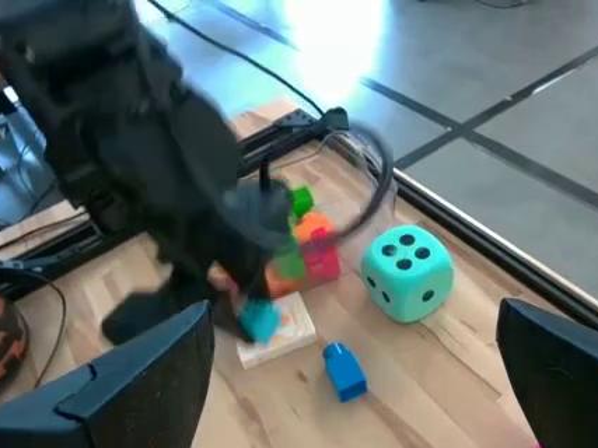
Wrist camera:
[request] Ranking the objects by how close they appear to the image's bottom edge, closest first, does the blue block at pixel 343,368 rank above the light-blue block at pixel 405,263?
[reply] Yes.
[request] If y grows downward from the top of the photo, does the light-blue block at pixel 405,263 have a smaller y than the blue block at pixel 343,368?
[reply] Yes.
